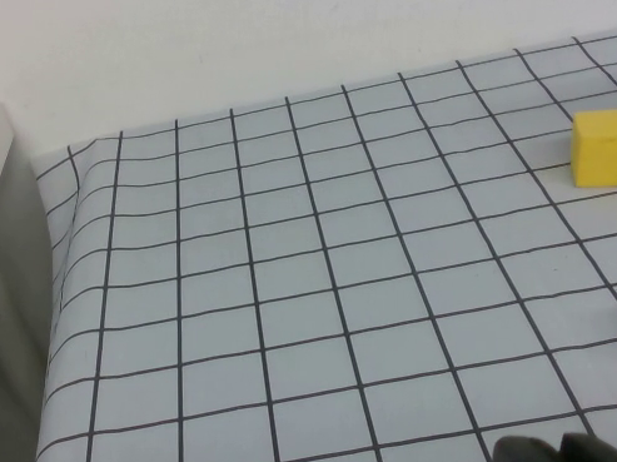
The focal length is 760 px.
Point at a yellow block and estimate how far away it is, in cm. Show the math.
Pixel: (606, 147)
Opposite edges: (606, 109), (606, 187)
Size in the image = 187 - 109 = 78 px
True size ≈ 5.1 cm
Distance from the camera = focal length × true size / size in the image = 760 × 5.1 / 78 = 49.7 cm
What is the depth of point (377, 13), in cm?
64.5
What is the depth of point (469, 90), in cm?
63.5
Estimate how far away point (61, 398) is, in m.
0.445
